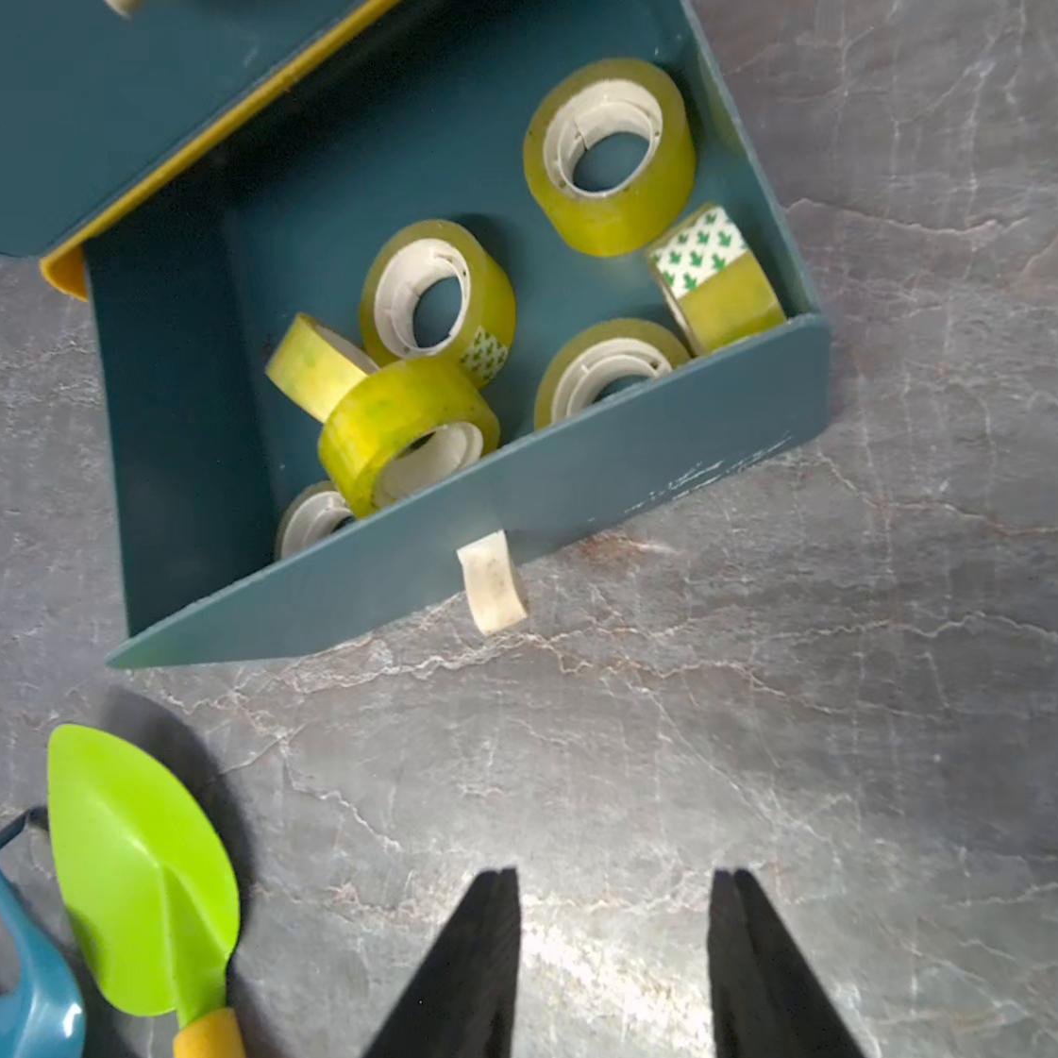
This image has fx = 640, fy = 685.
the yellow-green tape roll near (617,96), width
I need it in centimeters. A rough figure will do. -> Around 5 cm, I'd say.
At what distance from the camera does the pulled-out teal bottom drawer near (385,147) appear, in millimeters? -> I'd say 234 mm.
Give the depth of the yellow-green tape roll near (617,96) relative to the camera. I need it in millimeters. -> Maybe 187 mm.
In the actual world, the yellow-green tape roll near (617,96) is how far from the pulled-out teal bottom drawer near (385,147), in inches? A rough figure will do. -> roughly 4 in
